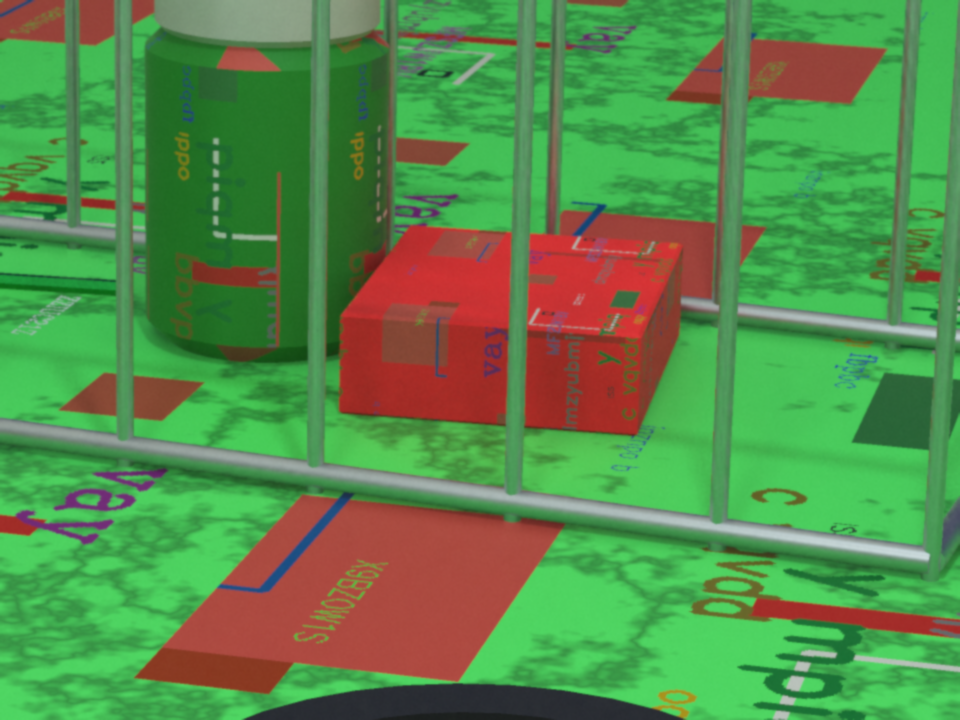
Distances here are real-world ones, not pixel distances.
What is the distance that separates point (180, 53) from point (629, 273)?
0.130 m

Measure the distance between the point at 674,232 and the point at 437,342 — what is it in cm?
20.5

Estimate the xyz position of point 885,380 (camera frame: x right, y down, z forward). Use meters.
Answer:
(0.106, 0.005, 0.914)

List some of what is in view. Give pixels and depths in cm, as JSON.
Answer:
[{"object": "jar", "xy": [258, 172], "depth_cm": 89.4}]

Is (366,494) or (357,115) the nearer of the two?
(366,494)

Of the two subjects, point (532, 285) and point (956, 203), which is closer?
point (956, 203)

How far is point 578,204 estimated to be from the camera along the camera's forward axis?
42.72 inches

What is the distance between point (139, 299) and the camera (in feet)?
3.184

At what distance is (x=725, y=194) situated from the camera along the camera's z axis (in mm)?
763

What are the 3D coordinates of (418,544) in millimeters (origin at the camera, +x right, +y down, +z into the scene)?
(-14, 42, 785)

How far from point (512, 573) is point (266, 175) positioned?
169 mm

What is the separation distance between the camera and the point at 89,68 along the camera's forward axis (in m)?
1.257

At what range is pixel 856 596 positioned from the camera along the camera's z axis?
0.760m

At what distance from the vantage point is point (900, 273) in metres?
0.936

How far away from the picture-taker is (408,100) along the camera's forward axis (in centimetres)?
122.0

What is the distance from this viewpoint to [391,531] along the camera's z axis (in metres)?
0.793

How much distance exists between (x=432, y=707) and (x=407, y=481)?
239 millimetres

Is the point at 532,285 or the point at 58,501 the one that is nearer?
the point at 58,501
